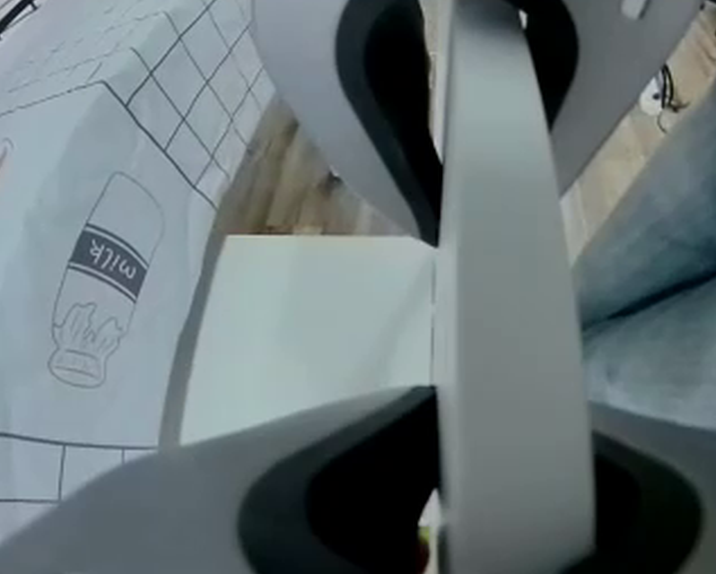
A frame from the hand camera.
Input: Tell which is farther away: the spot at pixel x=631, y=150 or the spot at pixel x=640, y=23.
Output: The spot at pixel x=631, y=150
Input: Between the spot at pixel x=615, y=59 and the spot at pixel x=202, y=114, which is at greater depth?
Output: The spot at pixel x=202, y=114
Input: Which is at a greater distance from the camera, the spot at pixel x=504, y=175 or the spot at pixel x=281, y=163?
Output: The spot at pixel x=281, y=163
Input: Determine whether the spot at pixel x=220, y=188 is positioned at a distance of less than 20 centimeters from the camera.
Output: No
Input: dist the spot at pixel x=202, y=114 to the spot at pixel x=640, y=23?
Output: Approximately 46 centimeters
